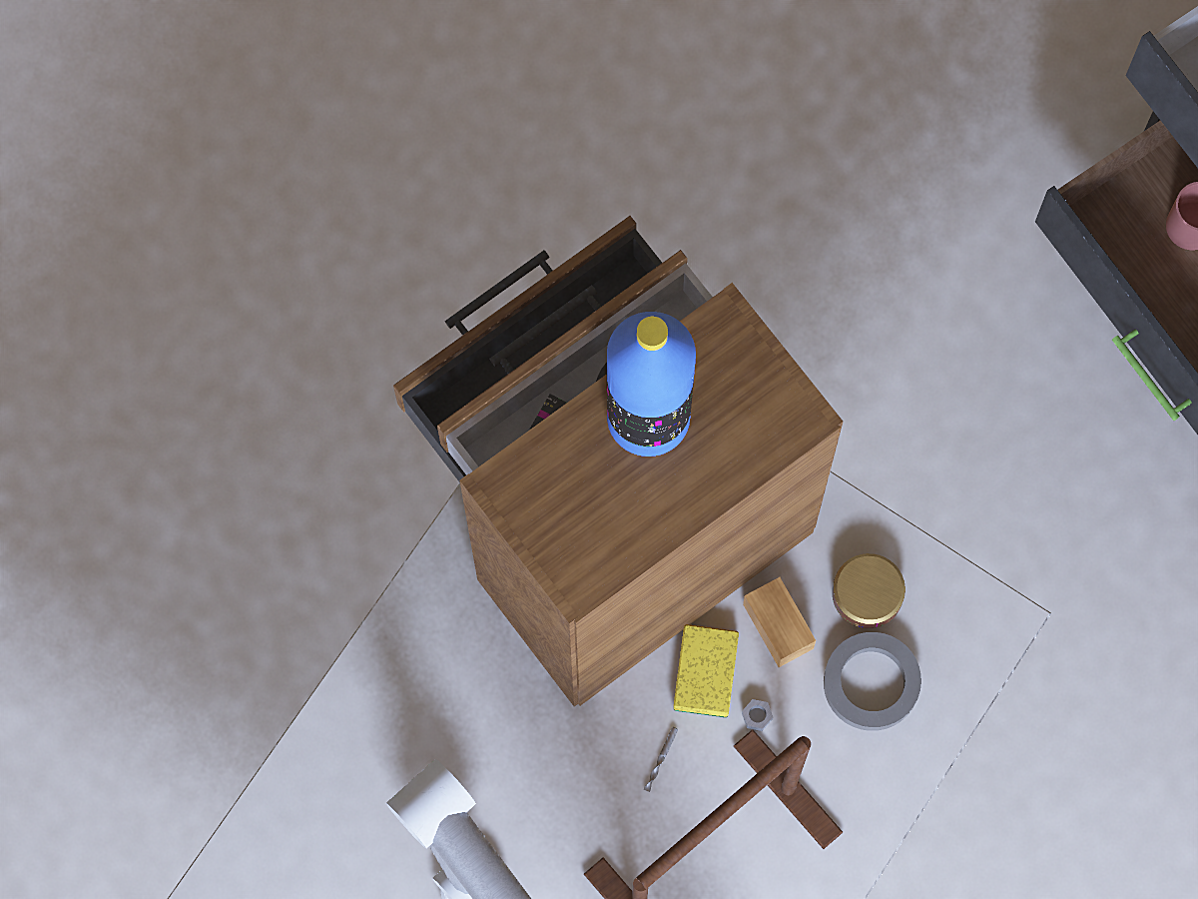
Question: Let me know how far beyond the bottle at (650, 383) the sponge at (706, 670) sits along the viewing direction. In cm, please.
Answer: About 65 centimeters

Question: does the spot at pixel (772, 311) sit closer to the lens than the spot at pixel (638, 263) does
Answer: No

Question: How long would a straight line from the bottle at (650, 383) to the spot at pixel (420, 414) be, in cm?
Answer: About 45 centimeters

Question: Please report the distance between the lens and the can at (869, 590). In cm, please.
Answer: About 390 centimeters

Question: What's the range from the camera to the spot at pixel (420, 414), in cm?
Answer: About 362 centimeters

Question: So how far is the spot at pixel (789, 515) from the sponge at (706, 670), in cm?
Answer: About 25 centimeters

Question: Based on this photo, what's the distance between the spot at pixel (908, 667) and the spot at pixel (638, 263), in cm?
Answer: About 59 centimeters

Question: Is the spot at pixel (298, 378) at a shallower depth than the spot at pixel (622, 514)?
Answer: No

